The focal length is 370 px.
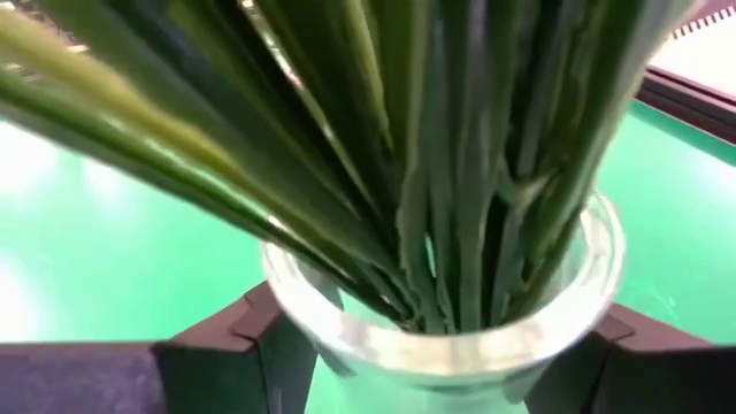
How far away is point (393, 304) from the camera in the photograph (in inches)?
2.98

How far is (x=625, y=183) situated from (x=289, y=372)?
0.270 metres

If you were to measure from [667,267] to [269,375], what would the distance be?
23.5 cm

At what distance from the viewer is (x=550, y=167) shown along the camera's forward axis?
0.058m

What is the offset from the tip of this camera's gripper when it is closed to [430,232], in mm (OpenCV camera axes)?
(0, -14, -46)

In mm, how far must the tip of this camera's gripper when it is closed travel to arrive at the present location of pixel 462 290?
39

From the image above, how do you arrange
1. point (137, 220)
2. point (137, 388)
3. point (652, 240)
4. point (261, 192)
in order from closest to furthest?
point (137, 388) < point (261, 192) < point (652, 240) < point (137, 220)

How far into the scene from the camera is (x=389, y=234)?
2.54 inches

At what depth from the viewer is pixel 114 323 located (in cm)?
22.5

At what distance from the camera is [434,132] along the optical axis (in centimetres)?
5.1

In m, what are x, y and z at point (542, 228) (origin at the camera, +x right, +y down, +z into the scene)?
(0.030, 0.004, 0.064)

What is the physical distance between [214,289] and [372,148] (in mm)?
212

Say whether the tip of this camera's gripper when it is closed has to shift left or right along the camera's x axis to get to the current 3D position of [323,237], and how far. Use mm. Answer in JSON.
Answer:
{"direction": "left", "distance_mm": 18}

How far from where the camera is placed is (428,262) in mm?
67

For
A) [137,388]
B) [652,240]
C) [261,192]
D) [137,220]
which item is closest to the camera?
[137,388]

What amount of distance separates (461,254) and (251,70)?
0.144 feet

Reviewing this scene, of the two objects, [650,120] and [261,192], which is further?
[650,120]

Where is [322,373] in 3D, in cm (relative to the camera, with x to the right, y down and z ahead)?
(-2.2, 8.4, 18.5)

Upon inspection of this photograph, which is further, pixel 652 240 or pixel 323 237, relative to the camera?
pixel 652 240

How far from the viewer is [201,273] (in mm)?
246

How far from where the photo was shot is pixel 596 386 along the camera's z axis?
0.203ft

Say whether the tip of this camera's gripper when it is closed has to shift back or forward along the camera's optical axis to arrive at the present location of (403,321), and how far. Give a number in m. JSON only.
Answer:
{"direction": "back", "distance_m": 0.030}

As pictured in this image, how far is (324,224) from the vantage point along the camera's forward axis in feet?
0.199

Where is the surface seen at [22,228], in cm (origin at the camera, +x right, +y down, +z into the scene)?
(-28.3, 2.0, 30.5)

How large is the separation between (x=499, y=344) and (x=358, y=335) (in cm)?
2.3

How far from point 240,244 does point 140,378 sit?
23.4 cm
